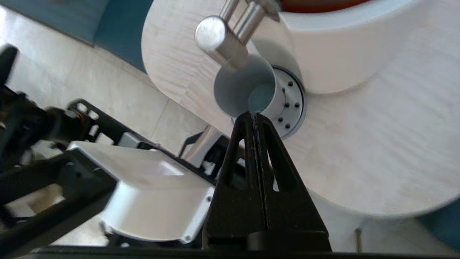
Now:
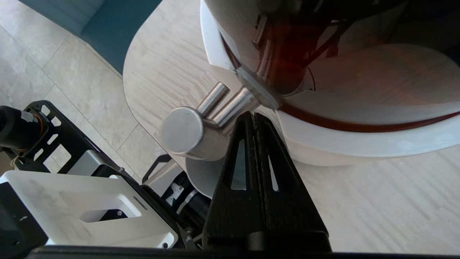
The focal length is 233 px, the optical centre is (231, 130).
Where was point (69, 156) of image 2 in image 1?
[111, 141]
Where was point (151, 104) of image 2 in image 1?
[173, 76]
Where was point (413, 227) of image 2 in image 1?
[430, 128]
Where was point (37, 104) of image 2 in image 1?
[74, 103]
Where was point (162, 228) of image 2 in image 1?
[204, 184]
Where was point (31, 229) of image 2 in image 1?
[104, 176]
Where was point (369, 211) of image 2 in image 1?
[387, 124]
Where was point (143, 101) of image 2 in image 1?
[165, 75]
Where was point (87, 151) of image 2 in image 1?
[125, 133]
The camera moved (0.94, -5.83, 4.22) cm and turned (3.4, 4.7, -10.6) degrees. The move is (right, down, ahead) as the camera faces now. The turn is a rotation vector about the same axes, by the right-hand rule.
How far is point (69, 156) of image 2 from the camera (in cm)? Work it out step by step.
Match in image 1: (111, 141)
Lens distortion: small
Without the rotation = (111, 141) rotated by (-3.4, -4.7, 10.6) degrees = (84, 130)
Shift in y = 130 - 156 = -26 px
Pixels from centre = 130 - 130 = 0 px
Depth = (focal length * move down - pixels from centre * move ahead) / shift = (233 * (-5.83) - 0 * 4.22) / (-26) = (-1358.39 - 0) / (-26) = -1358.39 / (-26) = 52.2 cm
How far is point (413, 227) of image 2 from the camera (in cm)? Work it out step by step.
Match in image 1: (430, 128)
Lens distortion: small
Without the rotation = (430, 128) rotated by (-3.4, -4.7, 10.6) degrees = (396, 174)
Shift in y = 174 - 227 = -53 px
Pixels from centre = 174 - 130 = 44 px
Depth = (focal length * move down - pixels from centre * move ahead) / shift = (233 * (-5.83) - 44 * 4.22) / (-53) = (-1358.39 - 185.68) / (-53) = -1544.07 / (-53) = 29.1 cm
